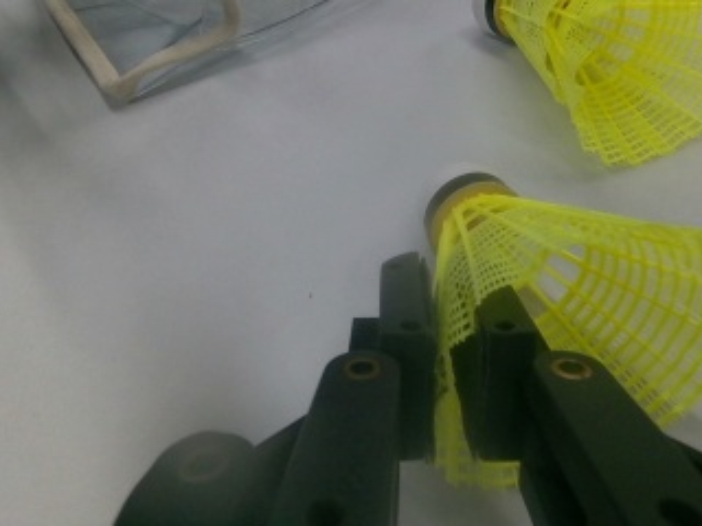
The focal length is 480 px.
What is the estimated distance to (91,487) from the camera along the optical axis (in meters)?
0.124

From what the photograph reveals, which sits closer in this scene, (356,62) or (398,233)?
(398,233)

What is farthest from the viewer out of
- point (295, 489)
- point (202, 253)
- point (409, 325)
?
point (202, 253)

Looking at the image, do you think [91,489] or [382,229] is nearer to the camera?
[91,489]

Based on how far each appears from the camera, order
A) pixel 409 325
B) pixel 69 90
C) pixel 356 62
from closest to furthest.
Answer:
pixel 409 325
pixel 356 62
pixel 69 90

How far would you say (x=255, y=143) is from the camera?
0.194m

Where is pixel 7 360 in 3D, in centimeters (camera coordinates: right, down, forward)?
(-10.4, 3.0, 15.4)

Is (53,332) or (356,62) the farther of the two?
(356,62)

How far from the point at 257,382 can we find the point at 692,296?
0.109 meters

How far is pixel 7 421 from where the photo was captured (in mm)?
141

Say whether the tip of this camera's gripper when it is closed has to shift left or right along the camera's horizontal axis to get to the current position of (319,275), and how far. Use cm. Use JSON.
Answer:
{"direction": "left", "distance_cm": 2.9}

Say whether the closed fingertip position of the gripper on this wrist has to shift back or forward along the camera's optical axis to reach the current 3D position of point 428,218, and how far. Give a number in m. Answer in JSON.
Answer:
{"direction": "forward", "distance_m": 0.022}

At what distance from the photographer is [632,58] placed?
160 millimetres

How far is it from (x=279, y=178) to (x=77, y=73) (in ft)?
0.504

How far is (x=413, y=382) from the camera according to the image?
0.076m

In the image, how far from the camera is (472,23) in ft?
0.708

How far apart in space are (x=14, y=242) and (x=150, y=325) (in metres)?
0.078

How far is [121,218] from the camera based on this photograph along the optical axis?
182mm

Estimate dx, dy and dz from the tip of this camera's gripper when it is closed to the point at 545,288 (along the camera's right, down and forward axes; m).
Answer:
(0.032, 0.000, 0.011)

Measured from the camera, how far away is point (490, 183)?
12.6 cm

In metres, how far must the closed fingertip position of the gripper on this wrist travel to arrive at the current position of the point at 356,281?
0.037

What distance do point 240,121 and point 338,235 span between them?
82mm

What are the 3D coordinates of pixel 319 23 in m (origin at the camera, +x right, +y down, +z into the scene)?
(-0.016, -0.122, 0.243)

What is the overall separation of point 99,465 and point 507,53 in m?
0.204

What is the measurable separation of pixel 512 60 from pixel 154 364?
176 mm

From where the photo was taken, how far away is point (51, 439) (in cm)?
13.5

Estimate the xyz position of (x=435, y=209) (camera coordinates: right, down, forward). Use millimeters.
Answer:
(23, -15, 129)
